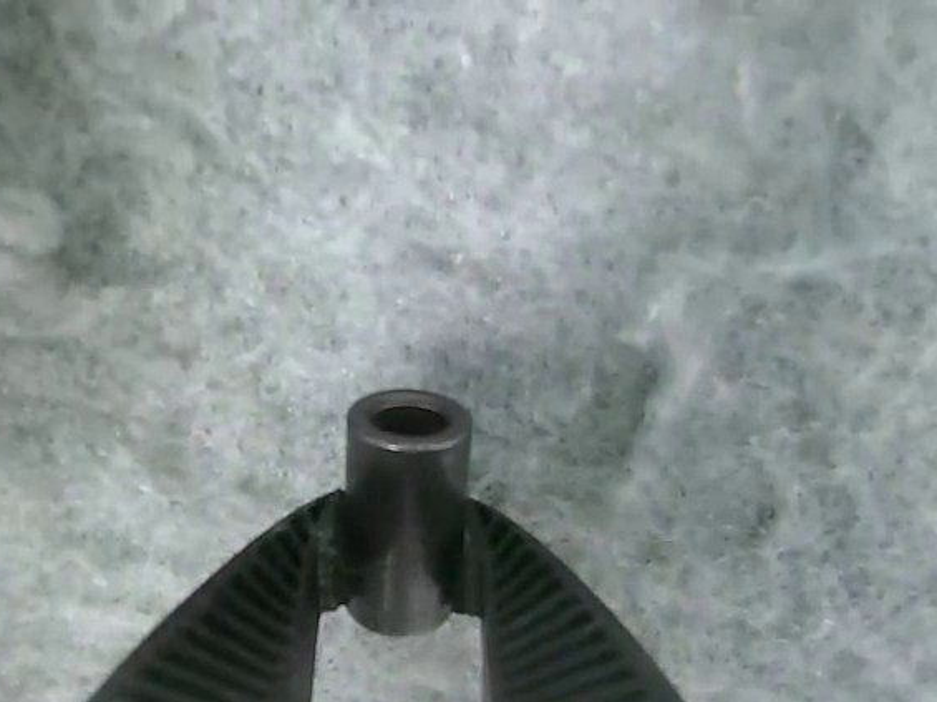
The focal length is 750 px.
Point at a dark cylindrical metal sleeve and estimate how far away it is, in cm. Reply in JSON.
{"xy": [408, 458], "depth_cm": 11.2}
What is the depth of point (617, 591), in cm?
14.3
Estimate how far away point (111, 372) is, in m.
0.134
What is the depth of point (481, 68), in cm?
13.0
